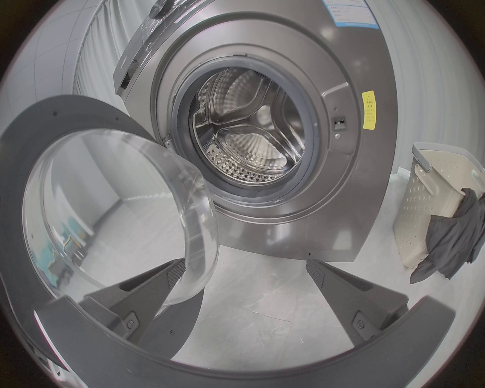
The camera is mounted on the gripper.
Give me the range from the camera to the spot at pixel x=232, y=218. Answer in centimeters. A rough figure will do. Estimated at 42 centimeters.
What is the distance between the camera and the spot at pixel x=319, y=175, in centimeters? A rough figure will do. It's roughly 22 centimeters from the lens.
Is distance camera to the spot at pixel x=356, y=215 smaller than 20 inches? Yes.
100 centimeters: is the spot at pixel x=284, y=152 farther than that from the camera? No.
